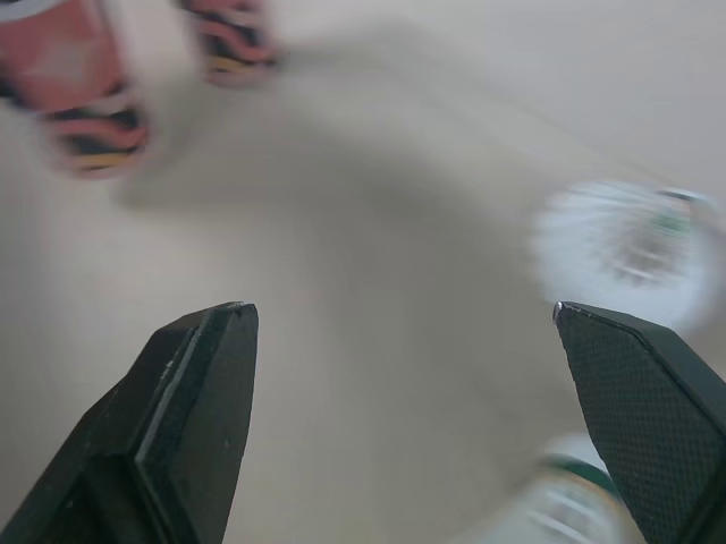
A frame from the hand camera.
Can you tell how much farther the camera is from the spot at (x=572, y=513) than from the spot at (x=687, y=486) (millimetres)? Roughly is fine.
60
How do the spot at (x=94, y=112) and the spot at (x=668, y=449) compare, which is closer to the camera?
spot at (x=668, y=449)
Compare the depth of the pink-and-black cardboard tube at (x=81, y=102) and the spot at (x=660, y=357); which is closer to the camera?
spot at (x=660, y=357)
